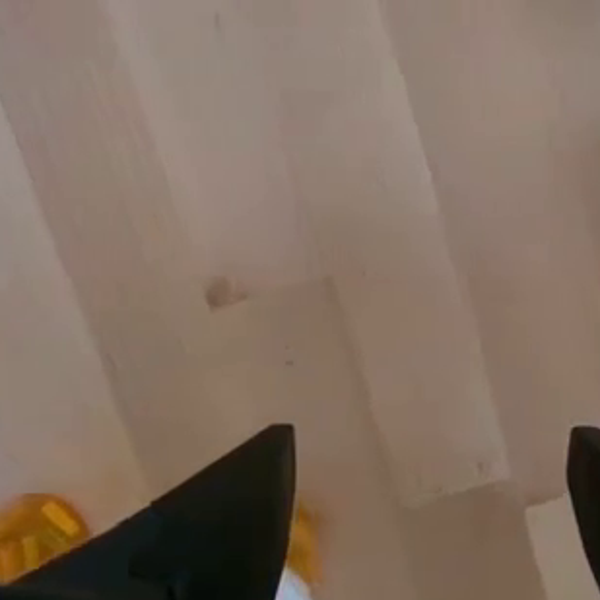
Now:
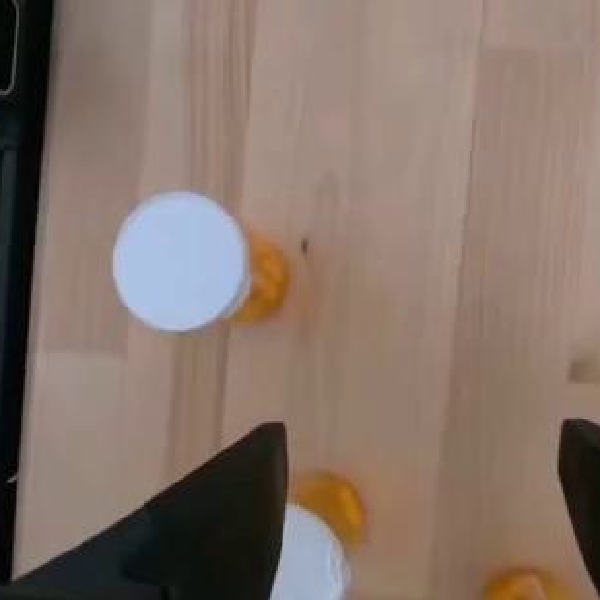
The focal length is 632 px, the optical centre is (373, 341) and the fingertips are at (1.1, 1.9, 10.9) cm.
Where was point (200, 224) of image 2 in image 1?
out of view
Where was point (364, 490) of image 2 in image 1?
[71, 500]
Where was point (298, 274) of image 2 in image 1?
out of view
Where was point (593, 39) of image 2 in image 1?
out of view
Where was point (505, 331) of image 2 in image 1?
[130, 288]
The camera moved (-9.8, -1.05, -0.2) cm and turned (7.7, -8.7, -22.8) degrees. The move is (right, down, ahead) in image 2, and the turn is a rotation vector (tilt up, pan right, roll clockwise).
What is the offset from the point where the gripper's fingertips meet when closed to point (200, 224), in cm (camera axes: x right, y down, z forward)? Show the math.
In image 1: out of view, so can't triangulate
Estimated depth ~ 19.7 cm
Right of the camera = (x - centre x) * depth / focal length = (200 - 373) * 19.7 / 632 = -5.4 cm
Down from the camera = (y - centre y) * depth / focal length = (224 - 341) * 19.7 / 632 = -3.6 cm
Offset = (right, down, depth) - fingertips = (-5.4, -3.6, 19.7) - (1.1, 1.9, 10.9) = (-6.5, -5.5, 8.8) cm
Would closing now pinch that exact spot? no
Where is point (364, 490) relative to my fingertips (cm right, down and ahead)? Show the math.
In image 1: (71, 500)
Lens distortion: small
Without the rotation = (71, 500) rotated by (-7.7, 8.7, 22.8) degrees = (121, 469)
Disparity in x = 121 - 364 = -243 px
Pixels from centre = 121 - 373 = -252 px
Depth = (focal length * move right - pixels from centre * move ahead) / disparity = (632 * (-9.8) - (-252) * (-0.2)) / (-243) = (-6193.6 - 50.4) / (-243) = -6244 / (-243) = 25.7 cm
Right of the camera = (x - centre x) * depth / focal length = (364 - 373) * 25.7 / 632 = -0.4 cm
Down from the camera = (y - centre y) * depth / focal length = (490 - 341) * 25.7 / 632 = 6.1 cm
Offset = (right, down, depth) - fingertips = (-0.4, 6.1, 25.7) - (1.1, 1.9, 10.9) = (-1.5, 4.2, 14.8) cm
Would closing now pinch that exact spot? no
